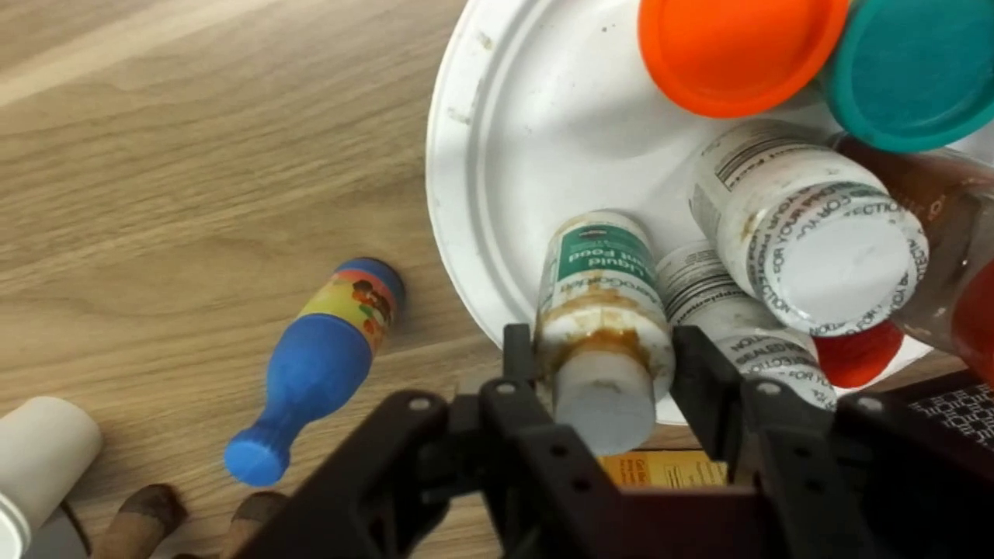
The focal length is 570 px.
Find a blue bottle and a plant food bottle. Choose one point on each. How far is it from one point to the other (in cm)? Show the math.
Blue bottle: at (329, 342), depth ≈ 19.1 cm
Plant food bottle: at (602, 328), depth ≈ 15.6 cm
Difference in the image plane ≈ 8.5 cm
Depth difference = 19.1 - 15.6 = 3.5 cm
Distance = √(difference in the image plane² + depth difference²) = √(8.5² + 3.5²) = 9.2 cm
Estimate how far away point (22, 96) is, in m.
0.229
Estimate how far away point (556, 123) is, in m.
0.212
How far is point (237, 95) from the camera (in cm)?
22.1
